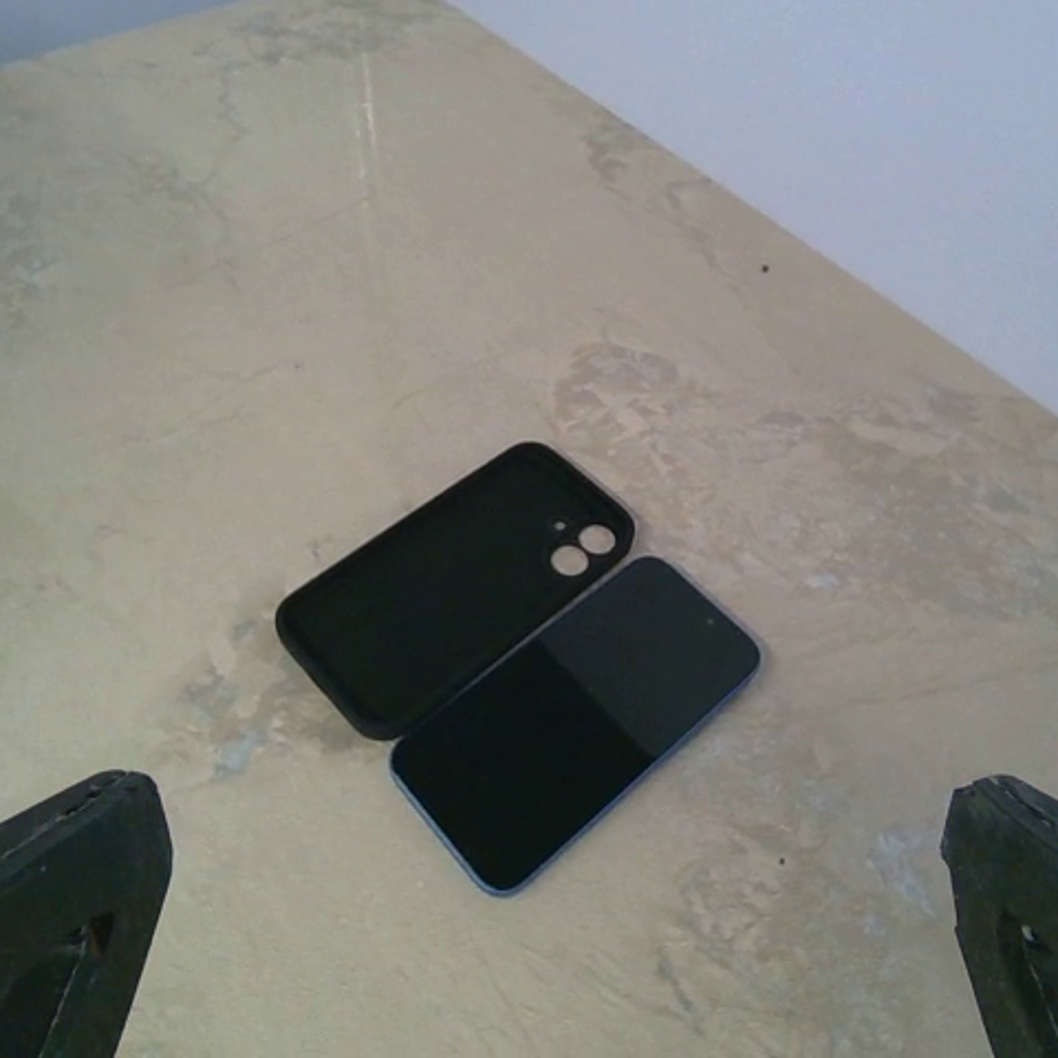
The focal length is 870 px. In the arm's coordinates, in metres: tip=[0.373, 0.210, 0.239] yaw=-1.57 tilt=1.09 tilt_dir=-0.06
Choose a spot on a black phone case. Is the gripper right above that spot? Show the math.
Black phone case: at (439, 596)
Where the gripper would land: (487, 1039)
Gap right in the image ≈ -0.028 m
Gap up in the image ≈ 0.162 m
Image right, in the arm's axes = (cos(yaw), sin(yaw)) = (cos(-1.57), sin(-1.57)) = (0.001, -1.000)
Image up, in the arm's axes = (-sin(yaw), cos(yaw)) = (1.000, 0.001)
Move = gap right * image right + gap up * image up = -0.028 * (0.001, -1.000) + 0.162 * (1.000, 0.001) = (0.162, 0.028) m
Goal = tip + move = (0.373, 0.210) + (0.162, 0.028) = (0.535, 0.238) m
Length of the move = sqrt(0.162^2 + 0.028^2) = 0.164 m
Lined up (within 0.02 m)? 0.164 >= 0.02, so no
